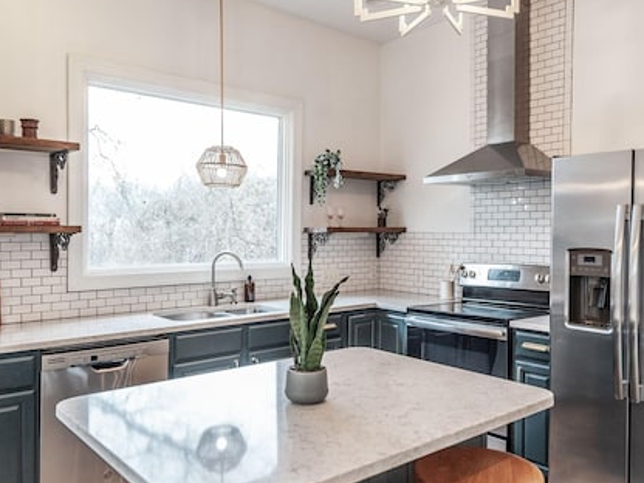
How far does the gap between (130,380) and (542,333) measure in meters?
2.20

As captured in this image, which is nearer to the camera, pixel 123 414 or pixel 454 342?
pixel 123 414

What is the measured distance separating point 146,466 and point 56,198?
8.23 ft

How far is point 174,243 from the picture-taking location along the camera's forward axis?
3970 mm

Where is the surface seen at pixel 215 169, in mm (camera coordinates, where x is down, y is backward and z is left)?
(-439, -3525, 643)

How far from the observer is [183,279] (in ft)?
12.9

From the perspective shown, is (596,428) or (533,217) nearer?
(596,428)

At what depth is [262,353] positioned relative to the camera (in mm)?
3610

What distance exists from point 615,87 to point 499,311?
5.20 ft

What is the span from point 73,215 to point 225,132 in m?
1.26

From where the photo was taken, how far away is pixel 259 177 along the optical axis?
4.43 meters

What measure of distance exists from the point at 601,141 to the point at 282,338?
239cm

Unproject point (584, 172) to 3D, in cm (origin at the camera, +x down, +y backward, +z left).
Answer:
(-33, -272, -126)

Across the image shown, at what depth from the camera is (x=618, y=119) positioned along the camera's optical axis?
11.5 ft

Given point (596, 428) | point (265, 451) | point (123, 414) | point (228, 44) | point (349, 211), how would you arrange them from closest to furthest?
point (265, 451), point (123, 414), point (596, 428), point (228, 44), point (349, 211)

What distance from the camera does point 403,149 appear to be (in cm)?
496

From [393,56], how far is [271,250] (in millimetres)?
2050

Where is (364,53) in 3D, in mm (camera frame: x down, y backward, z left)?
(-1650, -5027, -375)

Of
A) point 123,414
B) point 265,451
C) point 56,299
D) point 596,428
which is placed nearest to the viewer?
point 265,451

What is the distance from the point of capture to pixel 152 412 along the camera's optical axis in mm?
1700

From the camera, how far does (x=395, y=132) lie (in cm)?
503

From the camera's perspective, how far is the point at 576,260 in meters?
2.75

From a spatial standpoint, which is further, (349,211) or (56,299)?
(349,211)
